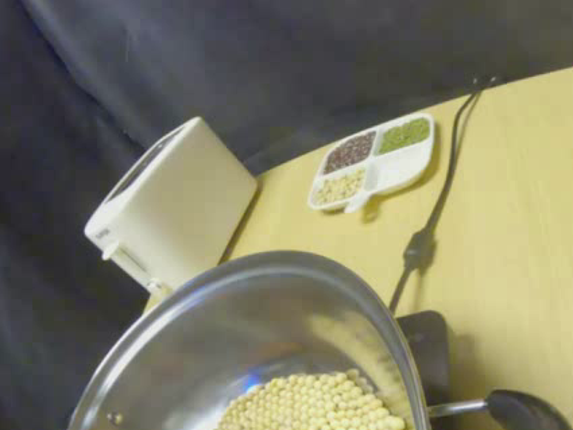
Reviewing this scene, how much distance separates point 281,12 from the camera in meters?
0.522

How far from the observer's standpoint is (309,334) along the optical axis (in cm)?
20.2

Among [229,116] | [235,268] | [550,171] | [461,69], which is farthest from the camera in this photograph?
[229,116]

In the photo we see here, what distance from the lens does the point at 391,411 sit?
158mm

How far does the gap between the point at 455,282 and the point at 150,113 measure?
598 millimetres

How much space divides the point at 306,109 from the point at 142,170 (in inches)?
9.86

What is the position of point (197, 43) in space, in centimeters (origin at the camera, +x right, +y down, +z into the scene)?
(-15.7, -27.5, 58.8)

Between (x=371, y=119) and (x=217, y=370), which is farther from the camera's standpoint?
(x=371, y=119)

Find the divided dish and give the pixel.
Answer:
[374,159]

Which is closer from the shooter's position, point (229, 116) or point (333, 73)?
point (333, 73)

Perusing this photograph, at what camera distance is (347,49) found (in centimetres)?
53.4

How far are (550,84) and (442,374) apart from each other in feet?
1.368

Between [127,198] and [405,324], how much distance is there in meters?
0.344

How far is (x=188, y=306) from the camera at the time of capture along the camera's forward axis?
230 mm

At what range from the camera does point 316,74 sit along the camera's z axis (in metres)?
0.577

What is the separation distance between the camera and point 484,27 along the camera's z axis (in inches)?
17.49

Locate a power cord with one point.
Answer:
(419, 250)

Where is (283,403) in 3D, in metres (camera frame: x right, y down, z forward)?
(-0.008, 0.103, 0.200)

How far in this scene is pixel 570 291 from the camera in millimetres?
211
